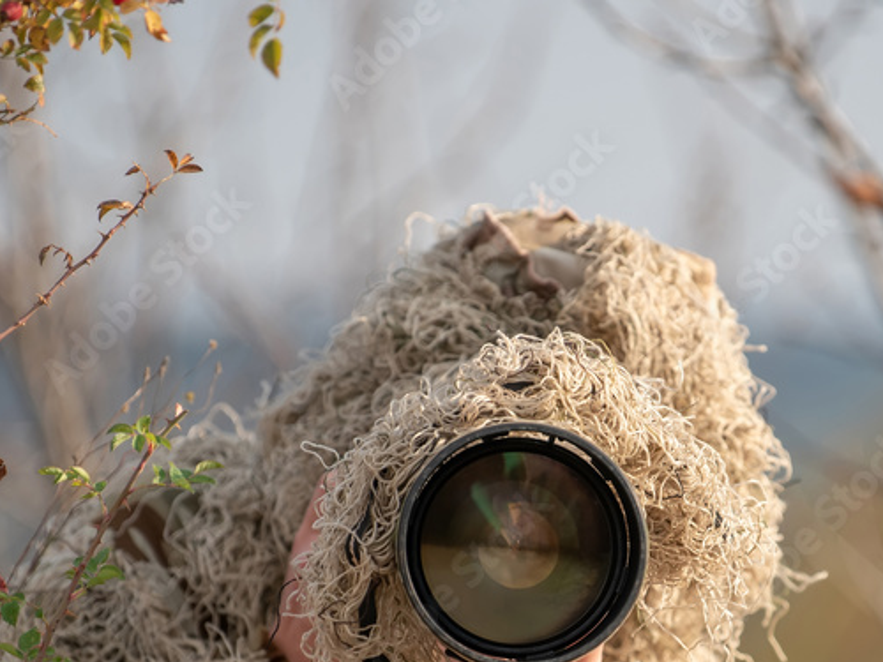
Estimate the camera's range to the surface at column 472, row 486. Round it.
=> around 91 cm
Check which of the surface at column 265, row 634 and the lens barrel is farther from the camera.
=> the surface at column 265, row 634
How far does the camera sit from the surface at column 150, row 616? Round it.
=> around 105 cm
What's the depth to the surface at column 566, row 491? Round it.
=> around 91 cm
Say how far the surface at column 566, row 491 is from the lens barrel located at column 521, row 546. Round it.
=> around 3 cm
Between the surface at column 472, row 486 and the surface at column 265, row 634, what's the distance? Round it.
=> around 21 cm
